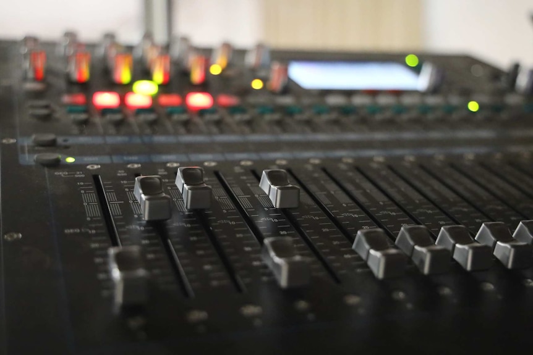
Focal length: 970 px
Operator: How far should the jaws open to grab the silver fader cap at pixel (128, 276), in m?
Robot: Around 0.013 metres, I'd say.
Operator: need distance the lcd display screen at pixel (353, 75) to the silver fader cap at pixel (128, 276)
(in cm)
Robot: Just about 33.4 centimetres.
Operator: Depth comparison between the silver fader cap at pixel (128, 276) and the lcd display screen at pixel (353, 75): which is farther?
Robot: the lcd display screen
